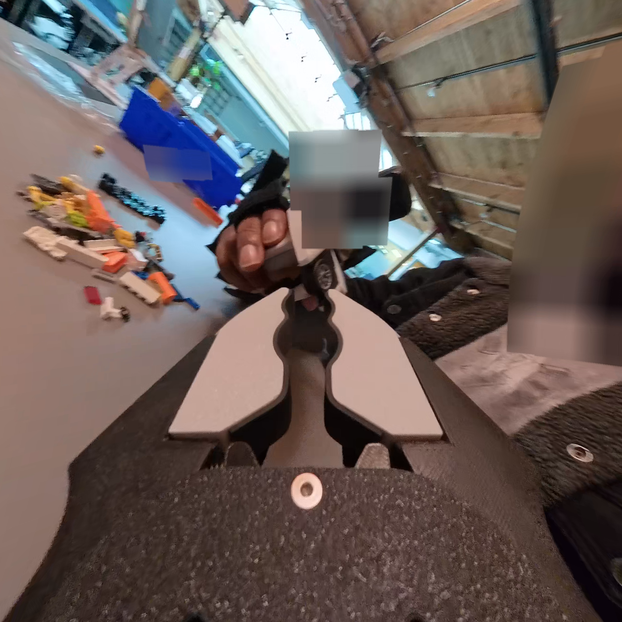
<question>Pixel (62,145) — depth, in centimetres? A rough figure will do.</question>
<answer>About 33 cm.</answer>
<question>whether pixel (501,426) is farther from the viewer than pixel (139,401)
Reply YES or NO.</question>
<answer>YES.</answer>
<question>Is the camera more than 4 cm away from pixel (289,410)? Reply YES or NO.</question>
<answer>YES.</answer>
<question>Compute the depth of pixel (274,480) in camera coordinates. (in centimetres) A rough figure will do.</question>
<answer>About 5 cm.</answer>
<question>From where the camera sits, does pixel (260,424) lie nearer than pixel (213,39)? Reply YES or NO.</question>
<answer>YES.</answer>
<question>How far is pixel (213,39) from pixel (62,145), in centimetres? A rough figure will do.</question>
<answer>About 653 cm.</answer>
